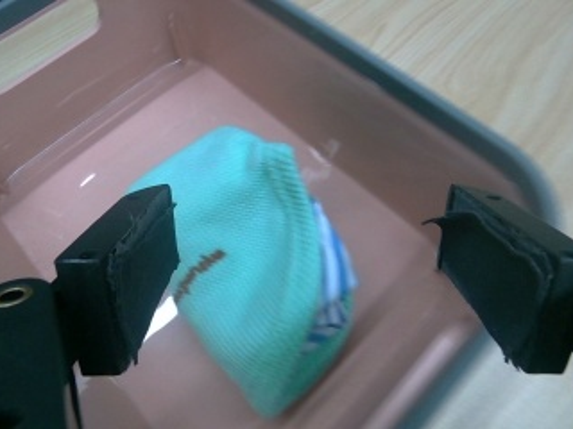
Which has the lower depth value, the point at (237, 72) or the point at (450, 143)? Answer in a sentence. The point at (450, 143) is closer to the camera.
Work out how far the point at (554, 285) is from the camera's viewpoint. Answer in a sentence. It's roughly 7.0 cm from the lens.
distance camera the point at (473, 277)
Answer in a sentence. It's about 9.2 cm away.
